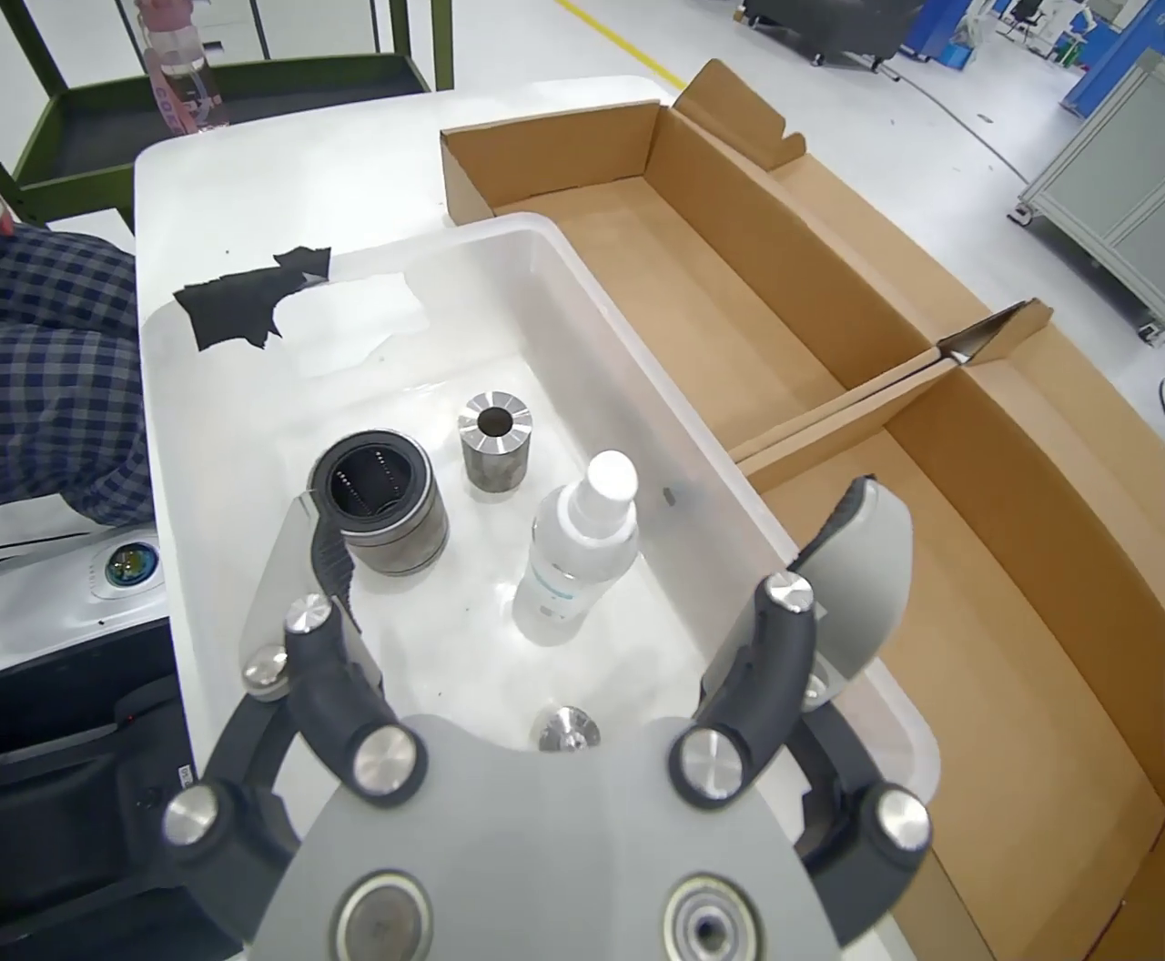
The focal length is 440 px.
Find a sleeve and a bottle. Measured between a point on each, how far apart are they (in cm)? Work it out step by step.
Sleeve: at (492, 440), depth ≈ 21.7 cm
Bottle: at (578, 557), depth ≈ 13.8 cm
Offset in the image plane ≈ 5.8 cm
Depth offset = 21.7 − 13.8 = 7.9 cm
Straight-line distance = √(offset in the image plane² + depth offset²) = √(5.8² + 7.9²) = 9.8 cm
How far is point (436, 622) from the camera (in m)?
0.223
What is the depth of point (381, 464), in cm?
19.9
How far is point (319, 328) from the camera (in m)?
0.214
